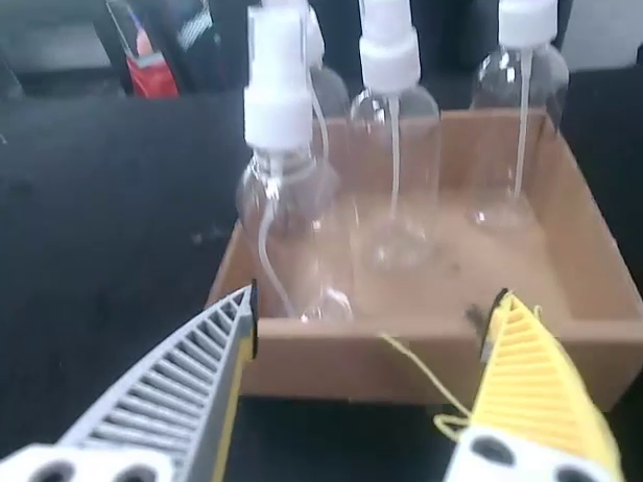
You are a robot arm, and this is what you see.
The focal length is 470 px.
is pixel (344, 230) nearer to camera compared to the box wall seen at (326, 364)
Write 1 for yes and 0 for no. 0
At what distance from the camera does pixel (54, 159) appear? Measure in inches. Close to 16.0 in.
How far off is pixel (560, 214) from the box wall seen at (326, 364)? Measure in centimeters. Around 14.2 cm, point to point.
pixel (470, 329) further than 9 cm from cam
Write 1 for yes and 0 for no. 1
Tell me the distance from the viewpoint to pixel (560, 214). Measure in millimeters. 238 mm, roughly.
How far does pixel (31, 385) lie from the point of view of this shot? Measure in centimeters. Roughly 23.6 cm.
